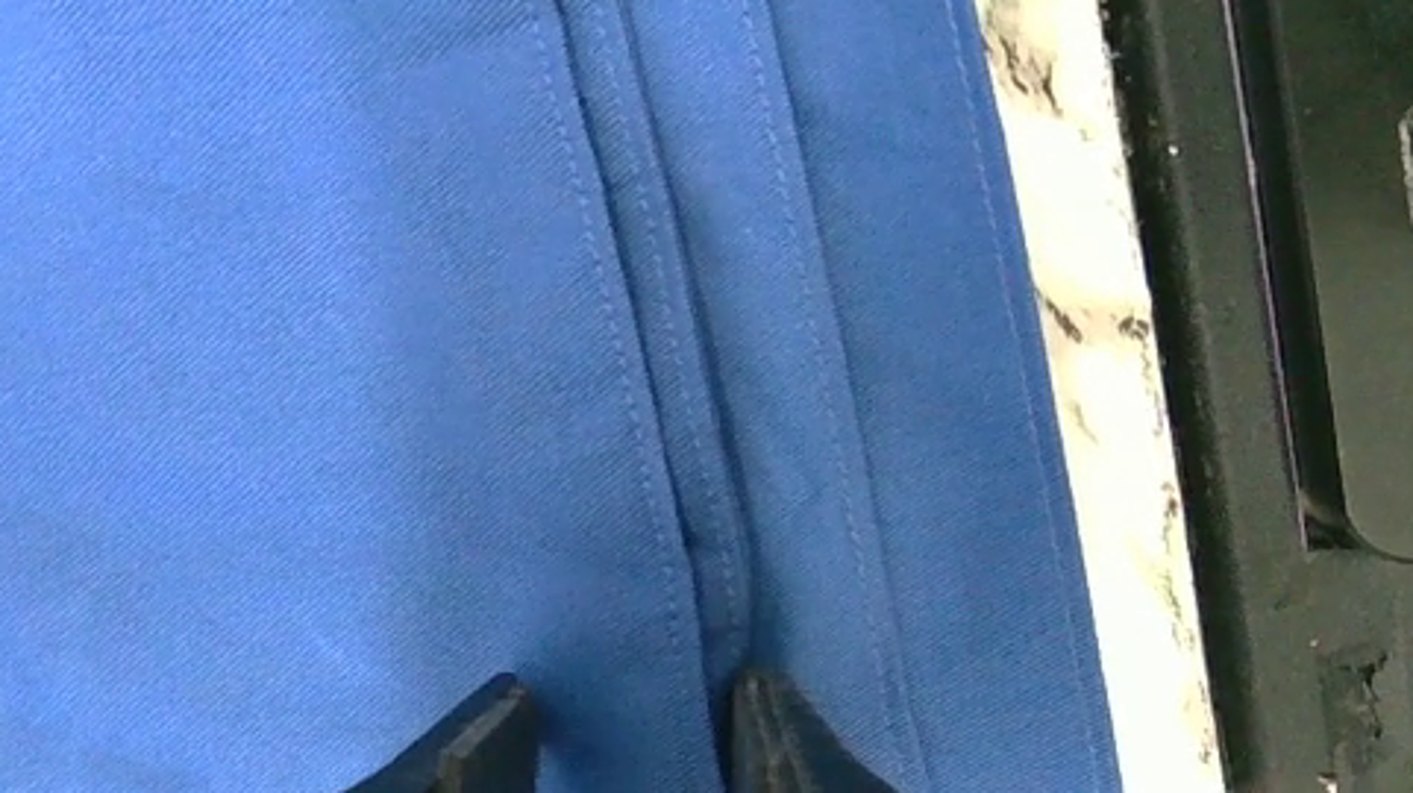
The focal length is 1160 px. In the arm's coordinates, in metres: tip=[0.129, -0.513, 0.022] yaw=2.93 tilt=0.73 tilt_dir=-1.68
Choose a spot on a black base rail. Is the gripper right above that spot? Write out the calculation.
Black base rail: at (1382, 277)
Spot straight below the gripper: (630, 699)
Offset right in the image: about 0.090 m
Offset up in the image: about 0.052 m
Image right, in the arm's axes = (cos(yaw), sin(yaw)) = (cos(2.93), sin(2.93)) = (-0.978, 0.210)
Image up, in the arm's axes = (-sin(yaw), cos(yaw)) = (-0.210, -0.978)
Move = offset right * image right + offset up * image up = 0.090 * (-0.978, 0.210) + 0.052 * (-0.210, -0.978) = (-0.099, -0.032) m
New position = tip + move = (0.129, -0.513) + (-0.099, -0.032) = (0.030, -0.545) m
Distance to move = sqrt((-0.099)^2 + (-0.032)^2) = 0.104 m
Lined up (within 0.02 m)? 0.104 >= 0.02, so no
